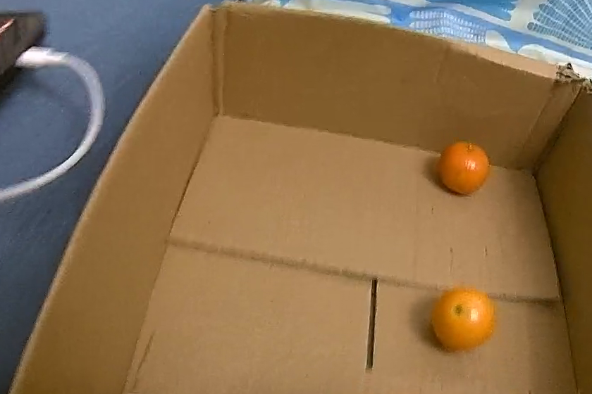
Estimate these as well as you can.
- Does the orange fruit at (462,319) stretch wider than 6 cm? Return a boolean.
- false
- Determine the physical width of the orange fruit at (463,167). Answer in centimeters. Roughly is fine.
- Roughly 4 cm.
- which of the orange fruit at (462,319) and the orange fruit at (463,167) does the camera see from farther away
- It's the orange fruit at (463,167).
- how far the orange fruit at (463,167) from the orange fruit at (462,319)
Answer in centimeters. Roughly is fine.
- Roughly 13 cm in a straight line.
